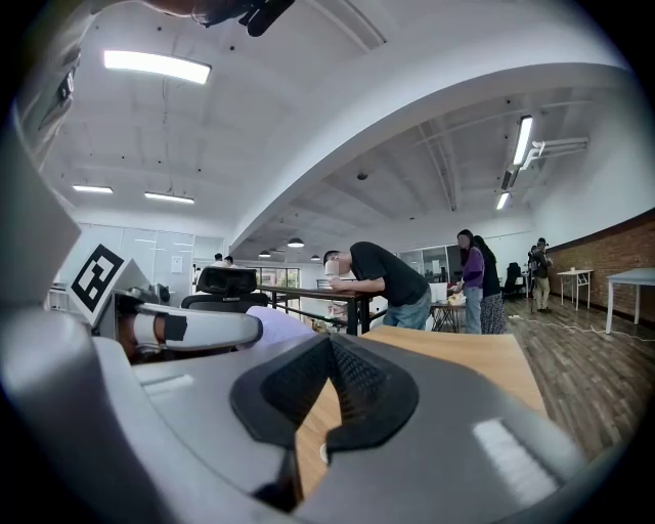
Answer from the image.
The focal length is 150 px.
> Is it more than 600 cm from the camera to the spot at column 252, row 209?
no
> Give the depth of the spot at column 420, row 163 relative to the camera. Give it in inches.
Around 117 in.
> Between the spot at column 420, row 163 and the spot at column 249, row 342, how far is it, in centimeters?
It comes to 427 cm.
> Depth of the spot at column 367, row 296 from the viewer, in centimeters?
The camera is 108 cm from the spot at column 367, row 296.
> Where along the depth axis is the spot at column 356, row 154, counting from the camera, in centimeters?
I'd estimate 119 cm.
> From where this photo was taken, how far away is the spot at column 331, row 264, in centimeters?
The spot at column 331, row 264 sits about 112 cm away.
